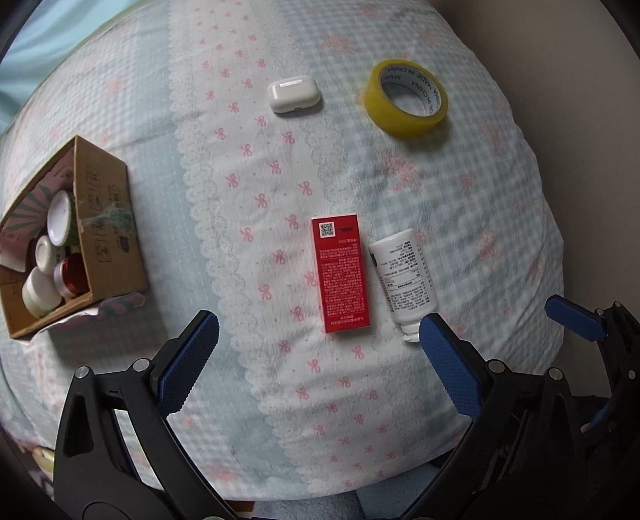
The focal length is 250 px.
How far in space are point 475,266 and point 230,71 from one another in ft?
1.26

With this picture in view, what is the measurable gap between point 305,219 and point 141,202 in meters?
0.20

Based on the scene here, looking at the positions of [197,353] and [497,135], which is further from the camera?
[497,135]

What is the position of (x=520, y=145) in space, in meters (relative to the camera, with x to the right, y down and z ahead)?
(0.316, -0.158, 0.268)

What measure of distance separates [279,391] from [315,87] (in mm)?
336

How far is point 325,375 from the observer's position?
23.4 cm

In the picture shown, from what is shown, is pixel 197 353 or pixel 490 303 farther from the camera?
pixel 490 303

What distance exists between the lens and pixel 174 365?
0.07 m

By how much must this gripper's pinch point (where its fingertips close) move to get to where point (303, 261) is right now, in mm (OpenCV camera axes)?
(-17, -19, 114)

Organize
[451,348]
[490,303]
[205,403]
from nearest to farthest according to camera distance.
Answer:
1. [451,348]
2. [205,403]
3. [490,303]

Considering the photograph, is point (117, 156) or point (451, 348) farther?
point (117, 156)

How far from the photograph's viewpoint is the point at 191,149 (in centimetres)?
23.7

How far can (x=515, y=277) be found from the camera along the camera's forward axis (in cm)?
25.3

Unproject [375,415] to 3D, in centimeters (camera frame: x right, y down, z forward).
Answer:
(6.4, 19.8, 23.3)

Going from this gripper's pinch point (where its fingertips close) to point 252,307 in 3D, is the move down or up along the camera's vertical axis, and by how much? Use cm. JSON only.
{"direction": "down", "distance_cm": 2.7}

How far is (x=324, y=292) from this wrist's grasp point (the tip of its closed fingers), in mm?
77

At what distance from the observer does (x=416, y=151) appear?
0.25 metres

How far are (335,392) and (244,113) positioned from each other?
1.069ft

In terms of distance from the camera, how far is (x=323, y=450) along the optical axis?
225 millimetres

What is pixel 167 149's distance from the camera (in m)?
0.23

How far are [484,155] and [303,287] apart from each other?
28.4 cm

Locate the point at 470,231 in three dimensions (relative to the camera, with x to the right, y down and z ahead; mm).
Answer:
(177, -16, 252)

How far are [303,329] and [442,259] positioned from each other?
168 millimetres

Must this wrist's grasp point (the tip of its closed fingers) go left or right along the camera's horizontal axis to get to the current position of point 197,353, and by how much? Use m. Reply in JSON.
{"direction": "left", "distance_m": 0.051}

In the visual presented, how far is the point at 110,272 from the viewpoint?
164 millimetres

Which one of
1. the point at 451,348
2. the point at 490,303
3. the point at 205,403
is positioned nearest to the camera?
the point at 451,348

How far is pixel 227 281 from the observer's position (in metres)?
0.24
